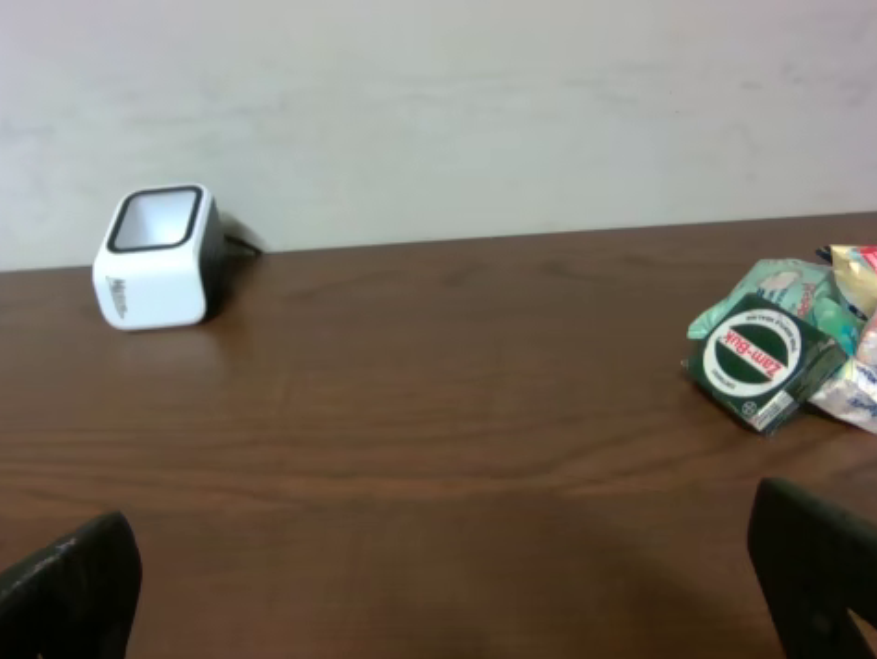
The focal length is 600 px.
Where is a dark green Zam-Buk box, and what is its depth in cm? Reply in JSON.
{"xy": [766, 358], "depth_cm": 33.7}
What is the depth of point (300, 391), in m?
0.413
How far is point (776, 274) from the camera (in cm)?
41.6
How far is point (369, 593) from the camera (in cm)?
27.5
